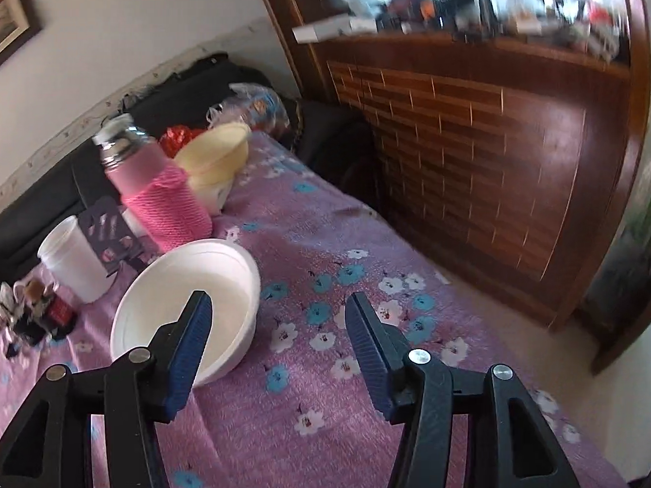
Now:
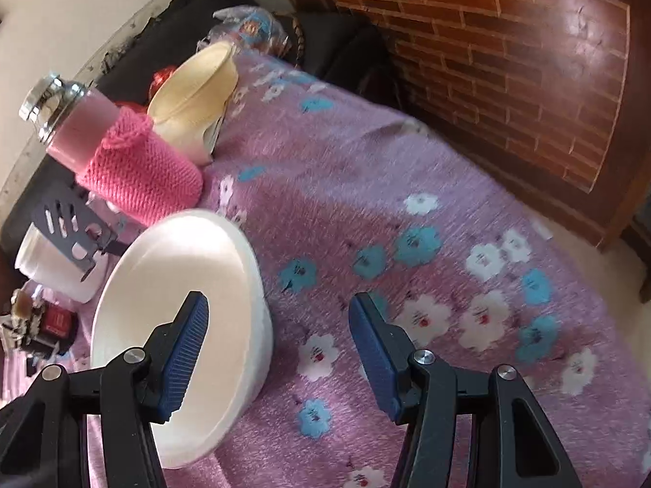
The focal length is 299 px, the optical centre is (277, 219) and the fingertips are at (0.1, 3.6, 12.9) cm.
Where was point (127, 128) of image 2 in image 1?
[173, 175]
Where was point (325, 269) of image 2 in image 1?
[294, 287]
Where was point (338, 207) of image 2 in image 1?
[307, 250]
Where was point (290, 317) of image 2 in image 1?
[268, 313]
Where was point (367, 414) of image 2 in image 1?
[313, 369]
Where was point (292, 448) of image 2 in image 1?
[258, 400]
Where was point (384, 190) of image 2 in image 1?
[338, 244]
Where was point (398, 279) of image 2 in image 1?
[338, 294]
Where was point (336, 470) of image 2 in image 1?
[289, 415]
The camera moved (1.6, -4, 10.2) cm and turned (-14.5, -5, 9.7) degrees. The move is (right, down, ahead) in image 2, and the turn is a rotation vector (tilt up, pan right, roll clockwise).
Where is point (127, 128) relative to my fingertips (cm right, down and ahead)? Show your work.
In image 1: (173, 175)
Lens distortion: too large to triangulate
Estimated depth ≈ 21.1 cm
Right of the camera ≈ -12.1 cm
Down from the camera ≈ -7.3 cm
Offset = (right, down, depth) - fingertips = (-12.1, -7.3, 21.1) - (0.1, 3.6, 12.9) = (-12.2, -10.9, 8.2) cm
Between the fingers? no
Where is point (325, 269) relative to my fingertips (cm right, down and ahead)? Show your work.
In image 1: (294, 287)
Lens distortion: small
Without the rotation = (294, 287) rotated by (14.5, 5, -9.7) degrees = (324, 205)
Parallax in y = 205 - 269 = -64 px
Pixels from centre = 205 - 219 = -14 px
Depth = (focal length · move down - pixels from centre · move ahead) / parallax = (299 · (-4) - (-14) · 10.2) / (-64) = (-1196 - (-142.8)) / (-64) = -1053.2 / (-64) = 16.5 cm
Right of the camera = (x - centre x) · depth / focal length = (325 - 277) · 16.5 / 299 = 2.6 cm
Down from the camera = (y - centre y) · depth / focal length = (269 - 219) · 16.5 / 299 = 2.8 cm
Offset = (right, down, depth) - fingertips = (2.6, 2.8, 16.5) - (0.1, 3.6, 12.9) = (2.5, -0.8, 3.6) cm
Between the fingers? no
